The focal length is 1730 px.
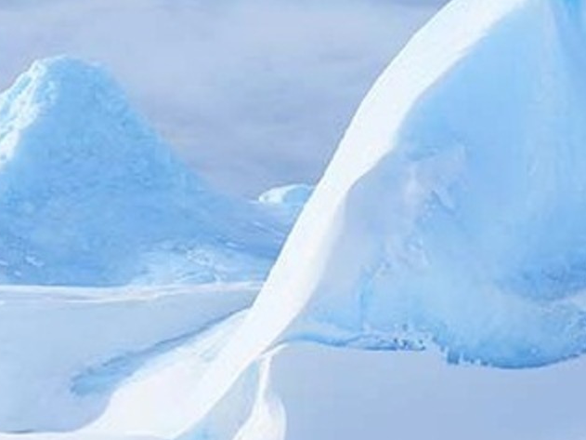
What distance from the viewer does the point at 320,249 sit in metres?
12.3

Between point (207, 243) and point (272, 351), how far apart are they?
1474 centimetres

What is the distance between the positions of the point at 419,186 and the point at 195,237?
1440 cm

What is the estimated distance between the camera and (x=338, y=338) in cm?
1190

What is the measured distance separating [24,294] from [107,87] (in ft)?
25.6

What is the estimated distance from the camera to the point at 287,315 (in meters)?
12.1

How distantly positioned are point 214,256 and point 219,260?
166 millimetres

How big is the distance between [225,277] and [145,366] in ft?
26.6

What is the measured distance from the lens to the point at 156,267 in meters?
24.8

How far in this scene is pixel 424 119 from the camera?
12.7 meters

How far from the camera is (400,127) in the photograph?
12.6m

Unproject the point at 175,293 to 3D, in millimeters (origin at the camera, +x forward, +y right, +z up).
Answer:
(18530, -1248, -784)

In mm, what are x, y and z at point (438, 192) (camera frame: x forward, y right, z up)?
(12397, 1047, 201)

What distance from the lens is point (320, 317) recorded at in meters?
11.9

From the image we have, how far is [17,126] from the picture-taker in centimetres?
2593

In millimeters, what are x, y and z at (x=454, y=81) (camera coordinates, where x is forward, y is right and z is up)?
(12870, 1205, 1033)

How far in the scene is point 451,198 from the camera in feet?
40.9
